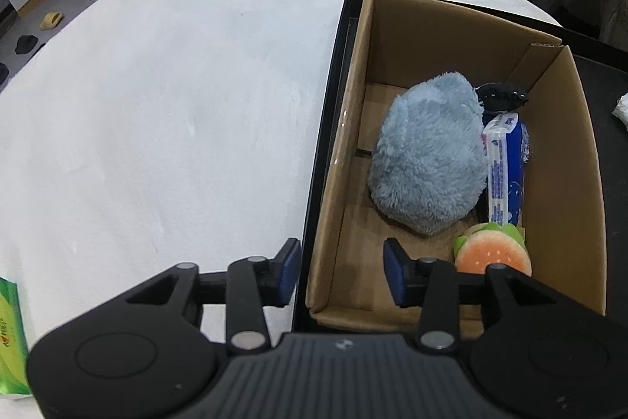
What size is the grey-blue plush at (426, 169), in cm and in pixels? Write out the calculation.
Real span ≈ 9.3 cm
Edges: (420, 83), (432, 235)
Span in the image = √((432 − 420)² + (235 − 83)²) = 152 px
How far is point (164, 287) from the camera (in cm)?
8.2
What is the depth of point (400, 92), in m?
0.270
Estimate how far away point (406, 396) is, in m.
0.044
